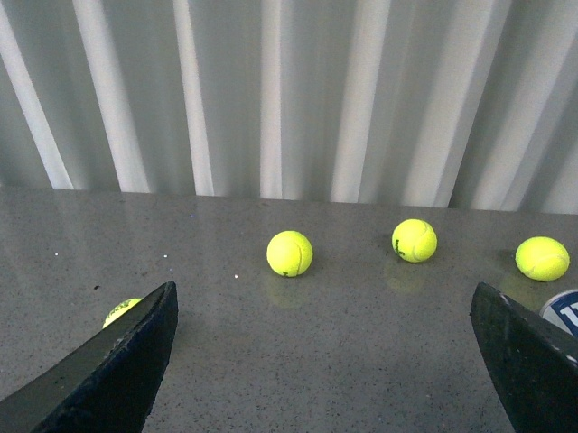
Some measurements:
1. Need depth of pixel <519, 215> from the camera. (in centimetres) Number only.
74.6
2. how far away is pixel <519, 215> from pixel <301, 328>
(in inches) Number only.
22.5
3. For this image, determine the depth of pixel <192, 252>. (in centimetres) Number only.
57.6
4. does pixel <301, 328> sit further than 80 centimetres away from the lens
nope
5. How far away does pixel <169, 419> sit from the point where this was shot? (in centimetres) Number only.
34.6
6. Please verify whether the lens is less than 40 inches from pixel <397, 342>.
yep
